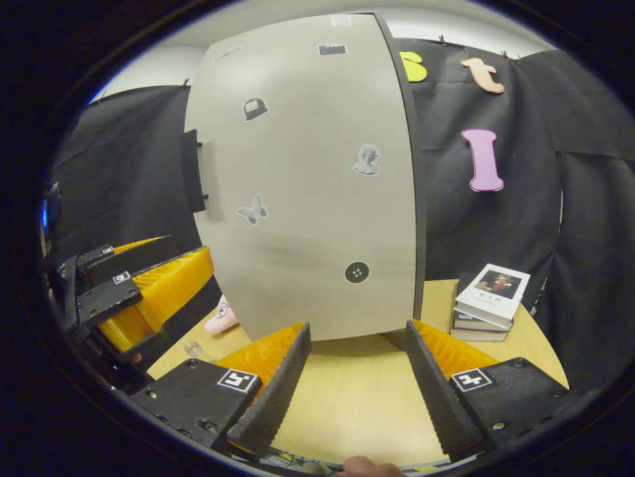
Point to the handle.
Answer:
(192, 171)

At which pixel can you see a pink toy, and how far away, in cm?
(220, 318), 61.8 cm

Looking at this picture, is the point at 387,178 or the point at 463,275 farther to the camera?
the point at 463,275

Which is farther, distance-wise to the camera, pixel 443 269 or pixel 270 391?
pixel 443 269

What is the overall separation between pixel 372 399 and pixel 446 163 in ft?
2.863

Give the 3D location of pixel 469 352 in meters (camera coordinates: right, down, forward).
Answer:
(0.084, 0.076, 0.082)

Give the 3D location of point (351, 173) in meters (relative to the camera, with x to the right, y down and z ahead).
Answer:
(0.045, -0.103, 0.283)

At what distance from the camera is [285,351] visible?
0.374 feet

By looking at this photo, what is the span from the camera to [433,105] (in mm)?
591

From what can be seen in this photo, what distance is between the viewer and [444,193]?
26.43 inches

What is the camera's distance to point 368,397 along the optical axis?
1.079 ft

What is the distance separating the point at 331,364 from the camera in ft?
1.498

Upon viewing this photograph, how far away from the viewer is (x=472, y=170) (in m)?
0.605

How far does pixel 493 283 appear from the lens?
439mm

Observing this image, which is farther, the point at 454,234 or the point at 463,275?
the point at 454,234

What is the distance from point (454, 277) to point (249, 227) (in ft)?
2.724

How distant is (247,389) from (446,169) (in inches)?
33.60

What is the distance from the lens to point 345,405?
0.321 meters

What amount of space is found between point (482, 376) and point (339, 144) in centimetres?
31.3
